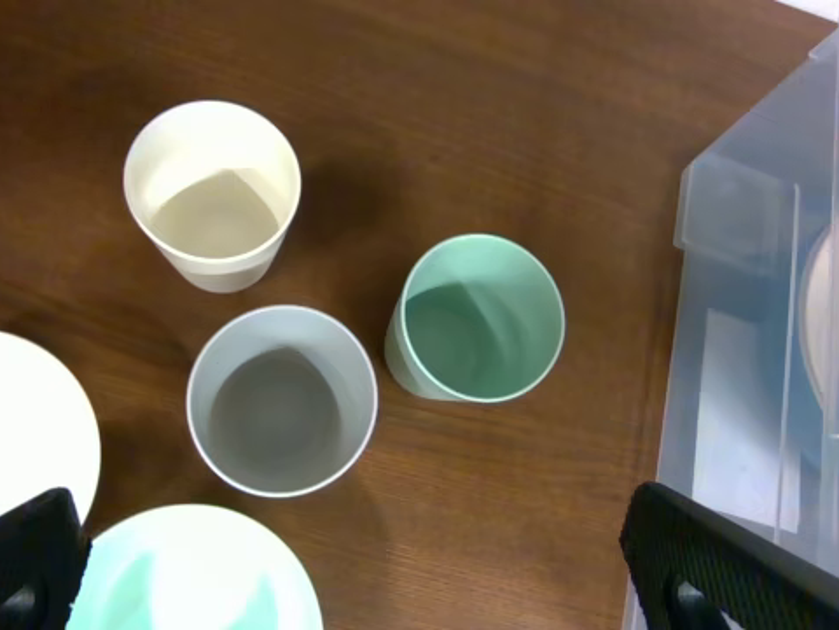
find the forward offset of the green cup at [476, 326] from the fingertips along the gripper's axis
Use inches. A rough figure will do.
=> About 9 inches
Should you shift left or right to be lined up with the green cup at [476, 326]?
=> Right
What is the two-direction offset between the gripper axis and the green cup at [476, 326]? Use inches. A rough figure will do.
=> Right 3 inches; down 3 inches
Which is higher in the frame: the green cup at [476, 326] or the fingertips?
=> The green cup at [476, 326]
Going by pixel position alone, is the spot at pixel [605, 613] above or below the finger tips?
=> Below
